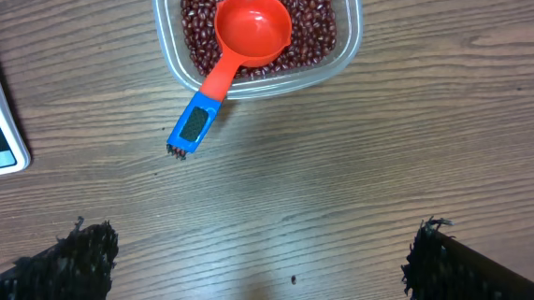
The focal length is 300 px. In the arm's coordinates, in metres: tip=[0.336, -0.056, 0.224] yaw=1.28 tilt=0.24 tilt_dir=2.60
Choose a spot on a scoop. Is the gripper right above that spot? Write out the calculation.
Scoop: pixel (253, 22)
Where the gripper would land: (254, 121)
Gap right in the picture: about -0.001 m
Gap up in the picture: about 0.095 m
Picture right, in the arm's axes = (cos(yaw), sin(yaw)) = (cos(1.28), sin(1.28)) = (0.287, 0.958)
Picture up, in the arm's axes = (-sin(yaw), cos(yaw)) = (-0.958, 0.287)
Move = gap right * picture right + gap up * picture up = -0.001 * (0.287, 0.958) + 0.095 * (-0.958, 0.287) = (-0.091, 0.026) m
Target = tip + move = (0.336, -0.056) + (-0.091, 0.026) = (0.245, -0.030) m
Length of the move = sqrt((-0.091)^2 + 0.026^2) = 0.095 m
Lined up (within 0.02 m)? 0.095 >= 0.02, so no
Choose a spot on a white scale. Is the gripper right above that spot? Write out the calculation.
White scale: pixel (0, 156)
Where the gripper would land: (254, 121)
Gap right in the picture: about -0.255 m
Gap up in the picture: about -0.034 m
Picture right, in the arm's axes = (cos(yaw), sin(yaw)) = (cos(1.28), sin(1.28)) = (0.287, 0.958)
Picture up, in the arm's axes = (-sin(yaw), cos(yaw)) = (-0.958, 0.287)
Move = gap right * picture right + gap up * picture up = -0.255 * (0.287, 0.958) + (-0.034) * (-0.958, 0.287) = (-0.041, -0.254) m
Target = tip + move = (0.336, -0.056) + (-0.041, -0.254) = (0.295, -0.310) m
Length of the move = sqrt((-0.041)^2 + (-0.254)^2) = 0.257 m
Lined up (within 0.02 m)? 0.257 >= 0.02, so no
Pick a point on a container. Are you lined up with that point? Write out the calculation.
Container: pixel (166, 7)
Where the gripper would land: (254, 121)
Gap right in the picture: about -0.069 m
Gap up in the picture: about 0.101 m
Picture right, in the arm's axes = (cos(yaw), sin(yaw)) = (cos(1.28), sin(1.28)) = (0.287, 0.958)
Picture up, in the arm's axes = (-sin(yaw), cos(yaw)) = (-0.958, 0.287)
Move = gap right * picture right + gap up * picture up = -0.069 * (0.287, 0.958) + 0.101 * (-0.958, 0.287) = (-0.117, -0.037) m
Target = tip + move = (0.336, -0.056) + (-0.117, -0.037) = (0.219, -0.093) m
Length of the move = sqrt((-0.117)^2 + (-0.037)^2) = 0.123 m
Lined up (within 0.02 m)? 0.123 >= 0.02, so no
